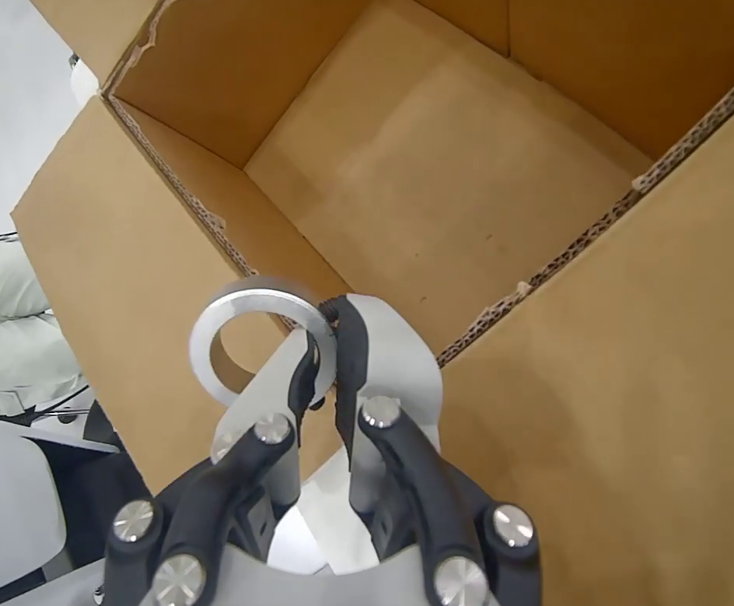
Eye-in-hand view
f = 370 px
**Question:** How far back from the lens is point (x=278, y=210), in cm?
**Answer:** ~36.8 centimetres

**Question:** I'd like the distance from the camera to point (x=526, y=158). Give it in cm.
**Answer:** ~29.6 centimetres

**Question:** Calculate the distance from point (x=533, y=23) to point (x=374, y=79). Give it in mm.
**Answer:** ~148 millimetres

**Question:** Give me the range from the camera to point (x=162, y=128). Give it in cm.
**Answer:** ~28.1 centimetres

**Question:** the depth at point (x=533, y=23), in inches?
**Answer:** ~9.4 inches

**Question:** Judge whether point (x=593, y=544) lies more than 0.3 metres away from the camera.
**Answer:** no

